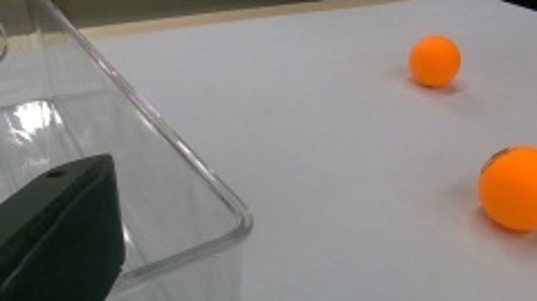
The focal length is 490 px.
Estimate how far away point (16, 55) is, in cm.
29.2
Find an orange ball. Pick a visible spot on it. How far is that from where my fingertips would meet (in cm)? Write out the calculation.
Where the fingertips would meet: at (342, 174), depth ≈ 11.4 cm
Orange ball: at (434, 55), depth ≈ 37.0 cm
Ahead = object depth - fingertip depth = 37.0 - 11.4 = 25.6 cm
Right of the fingertips ≈ 9.2 cm
Down from the fingertips ≈ -7.3 cm
Distance = √(ahead² + right² + down²) = √(25.6² + 9.2² + (-7.3)²) = 28.2 cm
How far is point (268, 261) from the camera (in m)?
0.207
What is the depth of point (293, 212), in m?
0.237
